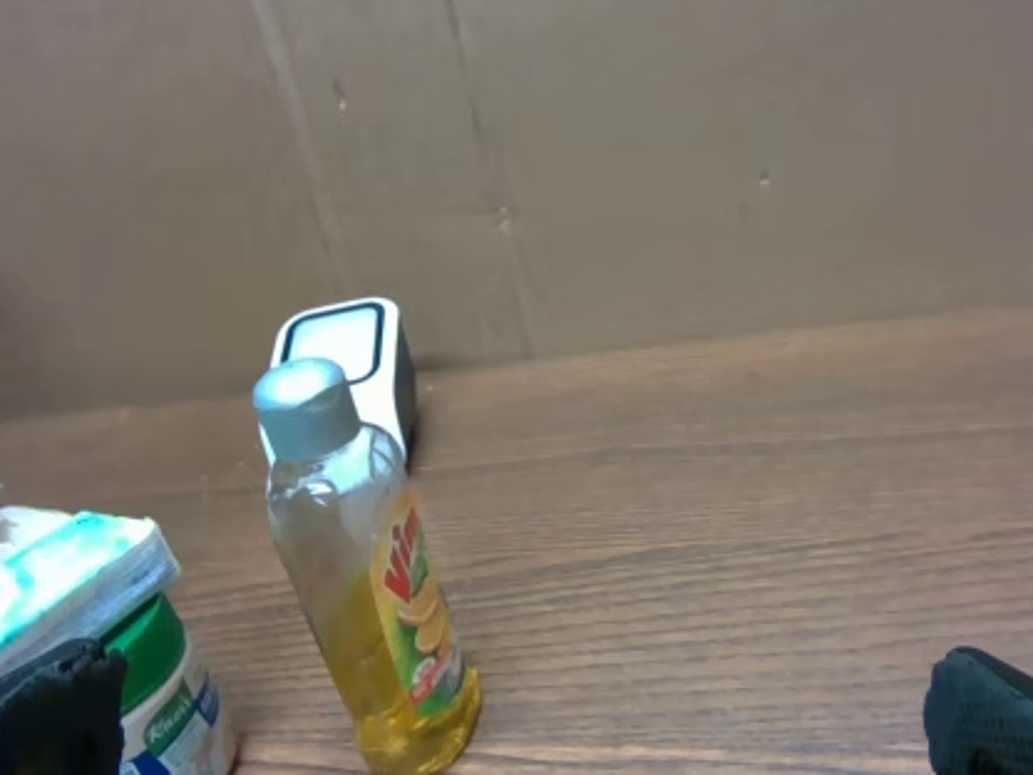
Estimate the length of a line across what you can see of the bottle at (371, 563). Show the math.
Actual span ≈ 4.6 cm
Endpoints: (296, 590), (425, 545)
Span in pixels = √((425 - 296)² + (590 - 545)²) = 137 px
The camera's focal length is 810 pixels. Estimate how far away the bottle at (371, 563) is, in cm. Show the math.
Distance from the camera = focal length · actual span / span in pixels = 810 · 4.6 / 137 = 27.2 cm
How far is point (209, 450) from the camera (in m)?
0.625
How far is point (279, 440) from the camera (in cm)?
26.0
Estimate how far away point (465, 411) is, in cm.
59.6
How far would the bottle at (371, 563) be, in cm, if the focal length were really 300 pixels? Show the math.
Distance from the camera = focal length · actual span / span in pixels = 300 · 4.6 / 137 = 10.1 cm
